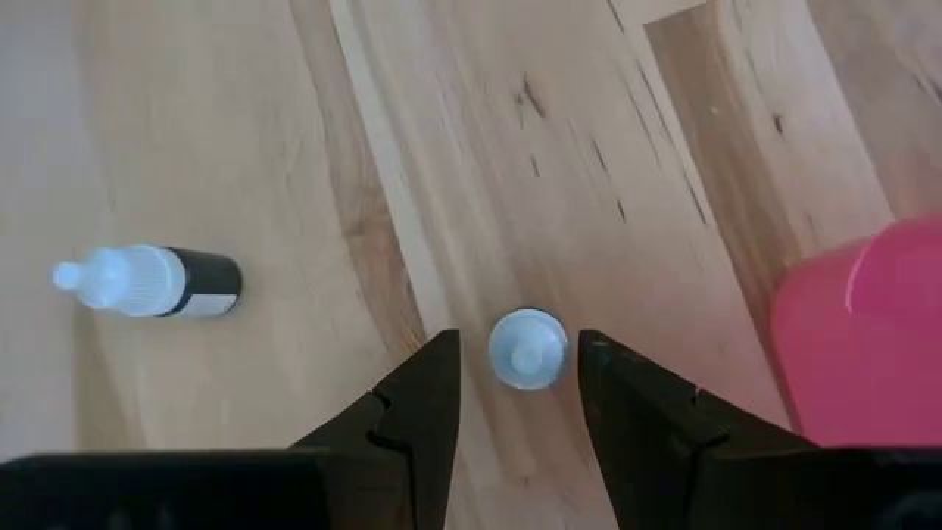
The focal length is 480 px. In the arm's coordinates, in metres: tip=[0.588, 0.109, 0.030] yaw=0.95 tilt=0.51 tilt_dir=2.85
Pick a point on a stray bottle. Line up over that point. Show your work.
Stray bottle: at (144, 280)
Going straight down, the gripper lands at: (526, 348)
Offset right in the picture ≈ -0.088 m
Offset up in the picture ≈ 0.015 m
Picture right, in the arm's axes = (cos(yaw), sin(yaw)) = (cos(0.95), sin(0.95)) = (0.582, 0.813)
Picture up, in the arm's axes = (-sin(yaw), cos(yaw)) = (-0.813, 0.582)
Move = offset right × picture right + offset up × picture up = -0.088 × (0.582, 0.813) + 0.015 × (-0.813, 0.582) = (-0.063, -0.063) m
Goal = tip + move = (0.588, 0.109) + (-0.063, -0.063) = (0.525, 0.046) m
Length of the move = √((-0.063)² + (-0.063)²) = 0.089 m
Lined up already (within 0.02 m)? 0.089 ≥ 0.02, so no
